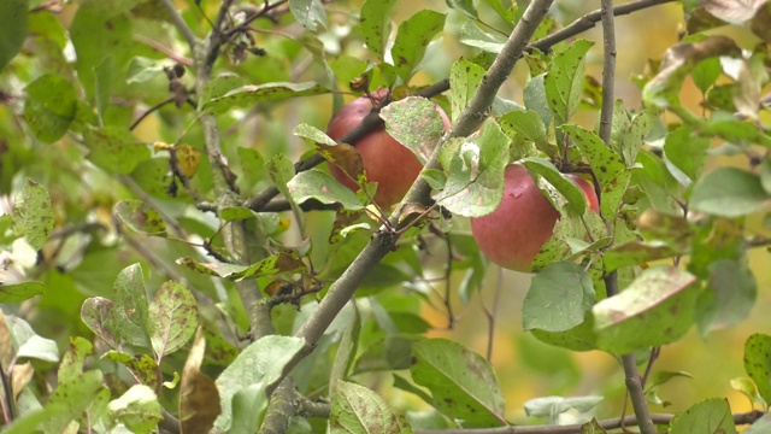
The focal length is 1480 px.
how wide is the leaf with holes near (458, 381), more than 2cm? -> Yes.
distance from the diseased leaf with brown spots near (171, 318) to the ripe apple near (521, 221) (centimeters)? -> 20.7
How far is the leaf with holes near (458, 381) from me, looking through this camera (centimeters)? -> 90.2
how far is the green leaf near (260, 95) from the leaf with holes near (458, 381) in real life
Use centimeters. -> 21.1
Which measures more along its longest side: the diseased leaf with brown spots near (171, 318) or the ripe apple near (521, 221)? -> ripe apple
